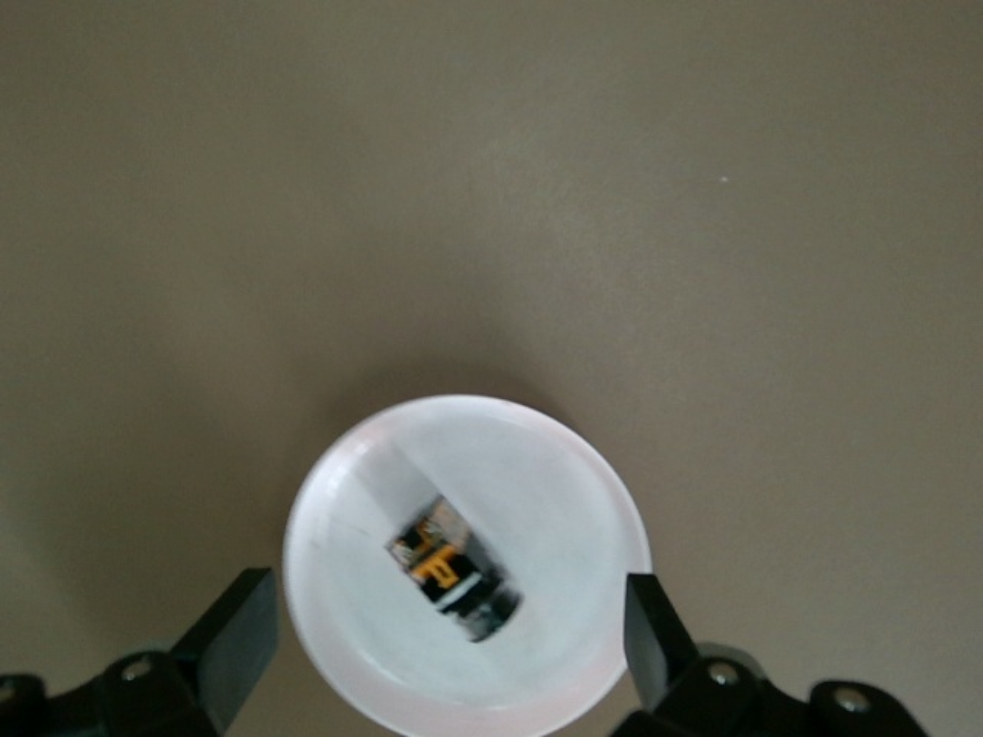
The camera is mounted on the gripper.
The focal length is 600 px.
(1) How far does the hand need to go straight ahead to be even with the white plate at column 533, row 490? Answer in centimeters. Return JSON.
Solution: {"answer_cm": 13.8}
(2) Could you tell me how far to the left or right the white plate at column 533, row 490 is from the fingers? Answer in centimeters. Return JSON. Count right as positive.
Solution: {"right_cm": 3.2}
